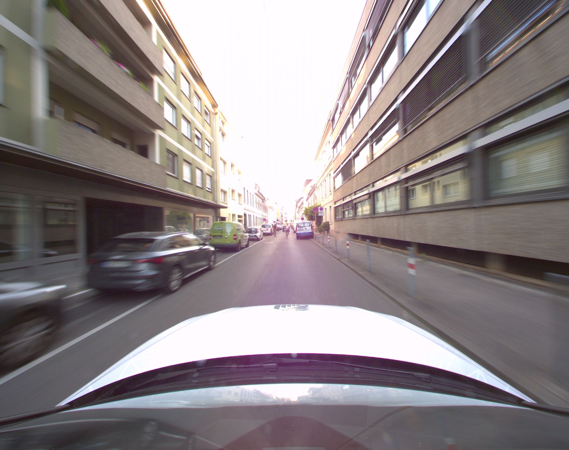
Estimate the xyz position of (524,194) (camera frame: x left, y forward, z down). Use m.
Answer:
(-4.77, 4.31, -0.59)

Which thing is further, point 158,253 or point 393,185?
point 393,185

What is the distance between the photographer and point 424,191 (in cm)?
2602

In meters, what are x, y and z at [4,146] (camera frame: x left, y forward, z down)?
(5.72, 4.28, -1.52)

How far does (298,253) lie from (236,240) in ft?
13.0

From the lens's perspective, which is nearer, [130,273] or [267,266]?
[130,273]

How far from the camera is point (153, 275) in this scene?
4.59 meters

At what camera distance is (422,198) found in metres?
25.8

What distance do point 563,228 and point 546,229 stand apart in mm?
243

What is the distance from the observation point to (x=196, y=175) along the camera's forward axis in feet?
51.8

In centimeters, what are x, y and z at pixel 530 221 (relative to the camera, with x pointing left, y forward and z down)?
(-472, 416, -4)

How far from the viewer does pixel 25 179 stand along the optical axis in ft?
17.9

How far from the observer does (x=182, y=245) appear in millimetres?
5776

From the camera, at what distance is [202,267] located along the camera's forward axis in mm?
6832

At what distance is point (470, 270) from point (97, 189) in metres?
12.1

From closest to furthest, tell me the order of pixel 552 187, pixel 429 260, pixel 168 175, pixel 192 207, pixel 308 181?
pixel 552 187
pixel 429 260
pixel 168 175
pixel 192 207
pixel 308 181

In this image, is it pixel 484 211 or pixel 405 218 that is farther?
pixel 405 218

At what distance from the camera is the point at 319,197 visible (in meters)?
35.1

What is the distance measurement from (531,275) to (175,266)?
796 cm

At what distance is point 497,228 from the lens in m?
4.84

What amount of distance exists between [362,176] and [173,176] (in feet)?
38.1

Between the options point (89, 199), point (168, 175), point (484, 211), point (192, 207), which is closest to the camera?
point (484, 211)

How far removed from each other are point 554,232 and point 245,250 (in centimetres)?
1209
